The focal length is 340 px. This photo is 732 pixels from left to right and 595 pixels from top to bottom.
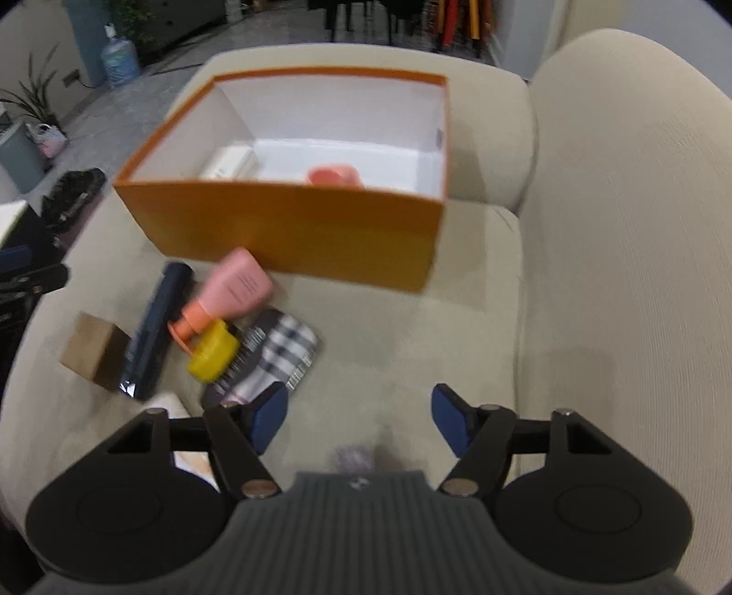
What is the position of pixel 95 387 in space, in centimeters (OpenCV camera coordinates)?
(-27.4, 7.8, 26.5)

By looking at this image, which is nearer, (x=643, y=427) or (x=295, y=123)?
(x=643, y=427)

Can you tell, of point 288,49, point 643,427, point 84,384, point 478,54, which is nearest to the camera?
point 643,427

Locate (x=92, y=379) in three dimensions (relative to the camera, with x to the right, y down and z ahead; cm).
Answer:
(-23.4, 5.9, 22.3)

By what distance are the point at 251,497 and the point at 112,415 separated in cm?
30.6

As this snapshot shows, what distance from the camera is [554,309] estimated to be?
0.900 feet

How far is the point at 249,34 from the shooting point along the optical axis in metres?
1.994

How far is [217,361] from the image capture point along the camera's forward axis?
0.784ft

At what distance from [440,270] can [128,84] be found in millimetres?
2830

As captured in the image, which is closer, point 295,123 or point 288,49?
point 295,123

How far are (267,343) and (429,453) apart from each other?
15.4 centimetres

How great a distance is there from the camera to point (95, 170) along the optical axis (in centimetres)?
72.2

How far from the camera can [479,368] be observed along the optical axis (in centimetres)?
28.7

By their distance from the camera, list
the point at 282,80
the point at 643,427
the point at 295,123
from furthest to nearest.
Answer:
the point at 295,123 > the point at 282,80 > the point at 643,427

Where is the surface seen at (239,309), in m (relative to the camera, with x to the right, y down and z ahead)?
(-0.104, -0.002, 0.275)

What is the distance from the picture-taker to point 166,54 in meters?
1.931

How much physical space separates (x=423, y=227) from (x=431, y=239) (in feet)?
0.041

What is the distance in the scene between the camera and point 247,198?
233 mm

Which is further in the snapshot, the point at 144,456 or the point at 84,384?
the point at 84,384

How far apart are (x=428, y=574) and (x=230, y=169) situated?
414 millimetres

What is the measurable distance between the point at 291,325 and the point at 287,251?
64mm

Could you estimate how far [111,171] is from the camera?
3.607ft

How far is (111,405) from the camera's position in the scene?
25.8 cm
